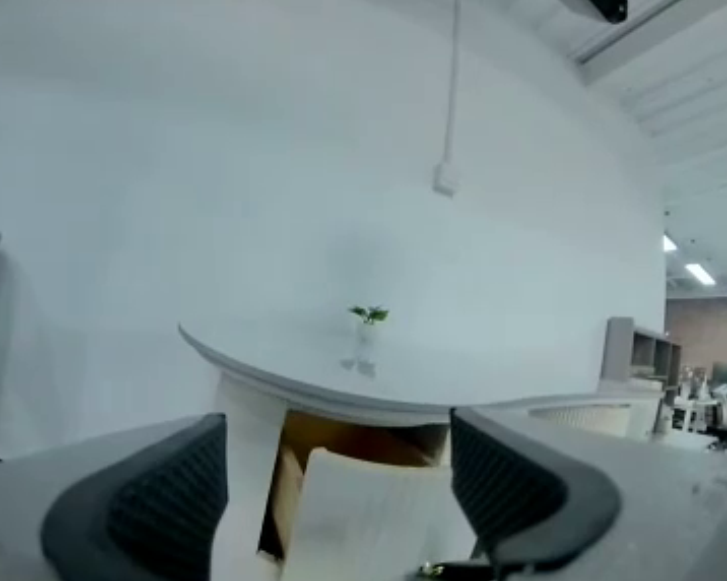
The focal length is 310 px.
If I'm looking through this camera, how far away is the point at (386, 51), in millimeters?
Answer:
roughly 945 mm
Tell me how far into the scene the point at (358, 177) sits, measured from the camera. (in millimeters)
Answer:
roughly 900 mm
Camera distance of the point at (338, 191), in millimeters?
Answer:
roughly 877 mm
Determine the distance from the point at (390, 72) to the point at (386, 51). (in millimeters)
Answer:
roughly 99 mm
If I'm looking through this camera, how far away is the point at (390, 72), in millimeters?
Answer:
roughly 949 mm
How far is the point at (338, 15) from me, looking through this camera, in millimeters?
Answer:
roughly 878 mm
Calculate the distance from the point at (358, 177) to the point at (338, 84). (in millimeters)
Answer:
roughly 345 mm
